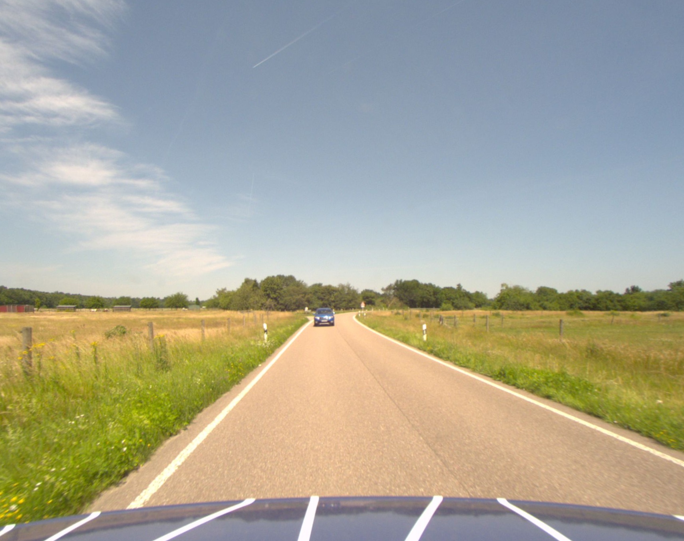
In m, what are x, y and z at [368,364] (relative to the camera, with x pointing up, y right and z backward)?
(-2.89, 0.75, -10.86)

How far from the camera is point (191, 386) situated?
6987mm

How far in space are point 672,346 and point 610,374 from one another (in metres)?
14.2

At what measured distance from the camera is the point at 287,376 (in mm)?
9251

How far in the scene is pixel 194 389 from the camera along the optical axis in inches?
257

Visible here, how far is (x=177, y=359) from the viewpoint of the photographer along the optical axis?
918 cm

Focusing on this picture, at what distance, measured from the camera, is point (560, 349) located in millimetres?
14798

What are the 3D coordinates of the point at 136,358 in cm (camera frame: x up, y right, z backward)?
(-232, -547, -907)

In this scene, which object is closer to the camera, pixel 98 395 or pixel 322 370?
pixel 98 395

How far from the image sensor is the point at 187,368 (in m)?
8.98

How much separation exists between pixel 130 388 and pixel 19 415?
2125 millimetres

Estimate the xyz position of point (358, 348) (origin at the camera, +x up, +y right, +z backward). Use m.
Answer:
(-3.38, 0.66, -15.54)

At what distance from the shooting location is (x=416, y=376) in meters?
9.18

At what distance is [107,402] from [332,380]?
4.66 m

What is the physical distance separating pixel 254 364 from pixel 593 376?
9.43 metres

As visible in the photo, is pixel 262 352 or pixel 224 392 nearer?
pixel 224 392

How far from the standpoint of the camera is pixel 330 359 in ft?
39.6

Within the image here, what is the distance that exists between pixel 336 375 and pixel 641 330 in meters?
37.4

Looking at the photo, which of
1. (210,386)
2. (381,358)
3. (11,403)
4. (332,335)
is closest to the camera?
(11,403)

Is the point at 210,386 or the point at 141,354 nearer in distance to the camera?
the point at 210,386

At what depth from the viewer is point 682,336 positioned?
27.7 m

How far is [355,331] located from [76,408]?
21716mm

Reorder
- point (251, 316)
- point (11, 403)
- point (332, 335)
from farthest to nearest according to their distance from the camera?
point (251, 316) > point (332, 335) > point (11, 403)
